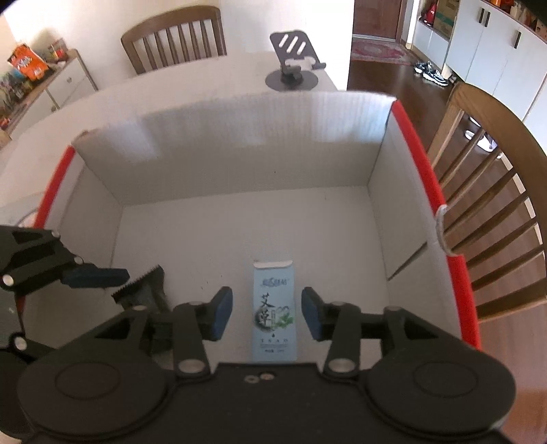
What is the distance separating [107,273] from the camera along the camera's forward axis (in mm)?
164

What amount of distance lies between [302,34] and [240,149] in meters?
0.257

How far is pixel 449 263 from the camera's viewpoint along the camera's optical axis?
0.332 feet

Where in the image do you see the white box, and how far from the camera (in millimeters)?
(222, 150), 197 millimeters

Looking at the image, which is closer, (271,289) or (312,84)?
(271,289)

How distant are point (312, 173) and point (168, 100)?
297mm

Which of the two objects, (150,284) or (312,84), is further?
(312,84)

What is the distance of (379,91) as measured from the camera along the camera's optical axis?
1.506 m

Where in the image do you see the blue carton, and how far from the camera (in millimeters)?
(273, 314), 138 millimeters

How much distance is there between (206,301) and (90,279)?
9.9 centimetres

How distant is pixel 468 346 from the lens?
0.176 feet

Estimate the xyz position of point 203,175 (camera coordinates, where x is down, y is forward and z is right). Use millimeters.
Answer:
(-53, 222, -59)

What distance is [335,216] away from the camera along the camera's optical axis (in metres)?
0.232

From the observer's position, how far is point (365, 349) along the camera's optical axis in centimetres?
16.4

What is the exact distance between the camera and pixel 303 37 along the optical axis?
0.290m

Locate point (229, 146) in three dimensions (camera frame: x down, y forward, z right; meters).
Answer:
(-0.069, 0.193, -0.031)

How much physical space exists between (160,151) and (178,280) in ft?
0.375

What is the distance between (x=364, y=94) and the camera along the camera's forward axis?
0.493ft

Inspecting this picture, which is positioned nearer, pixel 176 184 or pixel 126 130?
pixel 126 130
